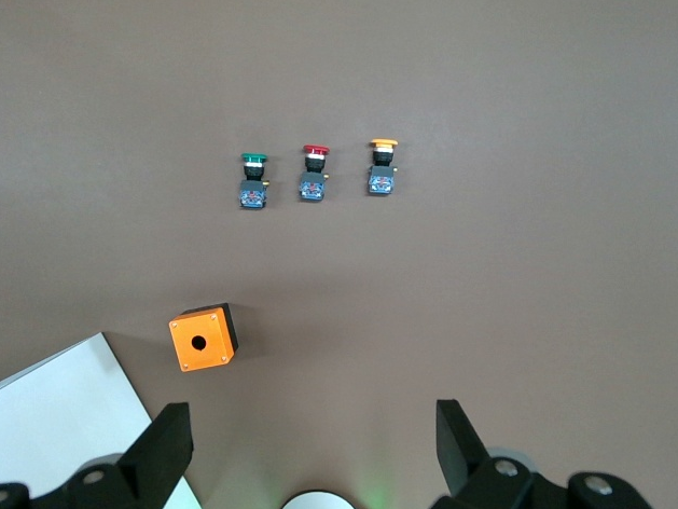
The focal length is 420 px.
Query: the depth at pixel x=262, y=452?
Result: Maybe 69 cm.
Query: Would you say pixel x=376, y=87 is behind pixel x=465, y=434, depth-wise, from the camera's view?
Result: Yep
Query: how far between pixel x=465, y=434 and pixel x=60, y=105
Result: It comes to 72 cm.
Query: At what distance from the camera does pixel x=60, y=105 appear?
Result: I'd say 62 cm.
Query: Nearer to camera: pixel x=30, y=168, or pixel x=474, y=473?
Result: That would be pixel x=474, y=473.
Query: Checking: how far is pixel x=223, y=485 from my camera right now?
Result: About 70 cm.
